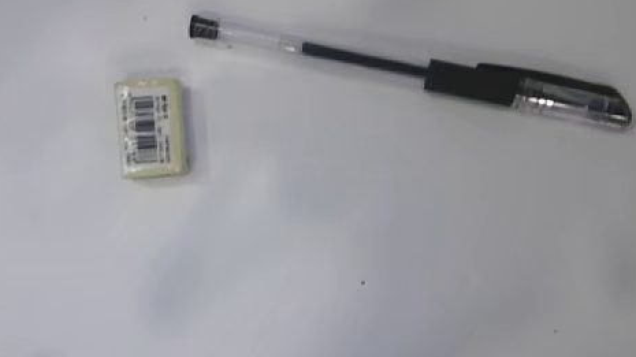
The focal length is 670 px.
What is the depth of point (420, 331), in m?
0.236
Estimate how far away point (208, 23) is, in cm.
23.3
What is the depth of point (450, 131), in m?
0.234
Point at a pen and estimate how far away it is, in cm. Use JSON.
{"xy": [531, 92], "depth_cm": 22.7}
